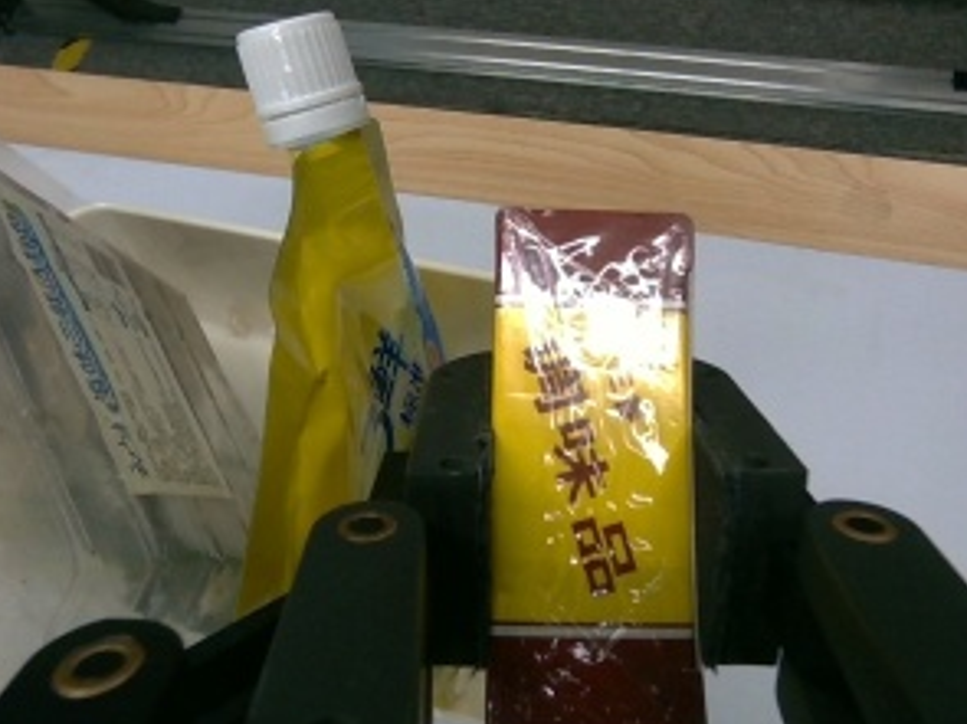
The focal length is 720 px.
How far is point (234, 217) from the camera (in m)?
0.373
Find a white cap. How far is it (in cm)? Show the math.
Position in the image: (296, 63)
Endpoints: (282, 22), (322, 140)
Span in pixels = sqrt((322 - 282)**2 + (140 - 22)**2) = 125 px
Actual span ~ 2.1 cm
Distance = focal length * actual span / span in pixels = 720 * 2.1 / 125 = 12.1 cm
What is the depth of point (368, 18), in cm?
123.6
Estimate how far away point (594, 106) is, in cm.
113.9
